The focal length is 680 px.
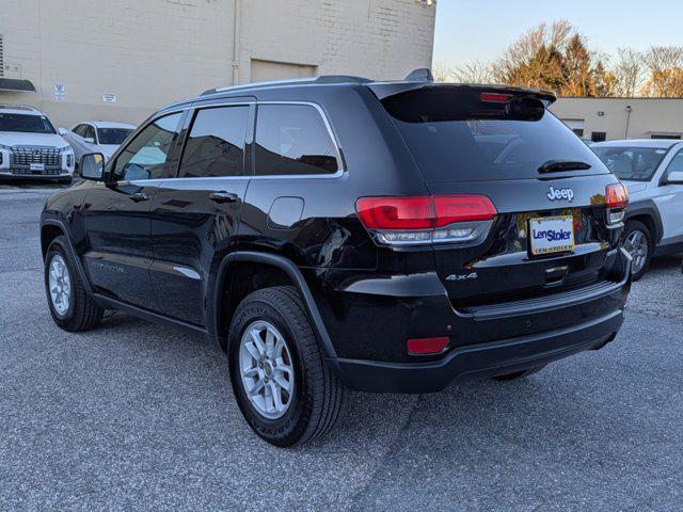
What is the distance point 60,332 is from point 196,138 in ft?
7.35

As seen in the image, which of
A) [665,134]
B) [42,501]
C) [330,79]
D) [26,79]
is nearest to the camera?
[42,501]

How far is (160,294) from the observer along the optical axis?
14.2 feet

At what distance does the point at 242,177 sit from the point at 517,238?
1477mm

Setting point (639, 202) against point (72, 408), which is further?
point (639, 202)

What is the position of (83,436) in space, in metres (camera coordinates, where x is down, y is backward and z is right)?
(0.93, -3.52, -1.33)

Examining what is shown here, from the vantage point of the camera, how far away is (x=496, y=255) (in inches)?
120

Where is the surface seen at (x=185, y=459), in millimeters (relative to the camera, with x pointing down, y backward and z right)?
(984, -3307, -757)

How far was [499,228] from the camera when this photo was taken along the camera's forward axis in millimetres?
3053

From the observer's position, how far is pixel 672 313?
21.1 feet

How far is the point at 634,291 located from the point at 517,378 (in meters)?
3.58

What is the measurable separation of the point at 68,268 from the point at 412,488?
342 centimetres

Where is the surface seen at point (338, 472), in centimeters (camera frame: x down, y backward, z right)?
(102, -321, -1)

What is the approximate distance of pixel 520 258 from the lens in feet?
10.3

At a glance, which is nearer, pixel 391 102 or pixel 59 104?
pixel 391 102

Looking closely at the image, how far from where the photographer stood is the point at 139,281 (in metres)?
4.51

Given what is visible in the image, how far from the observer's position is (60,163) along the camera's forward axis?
16.8 meters

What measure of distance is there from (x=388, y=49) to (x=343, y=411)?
1053 inches

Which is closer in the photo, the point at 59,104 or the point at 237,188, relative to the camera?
the point at 237,188

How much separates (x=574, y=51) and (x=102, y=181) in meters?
62.1

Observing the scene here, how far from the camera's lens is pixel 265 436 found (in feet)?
11.4

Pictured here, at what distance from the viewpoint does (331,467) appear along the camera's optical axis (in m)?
3.26

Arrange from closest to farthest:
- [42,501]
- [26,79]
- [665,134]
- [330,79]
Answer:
1. [42,501]
2. [330,79]
3. [26,79]
4. [665,134]
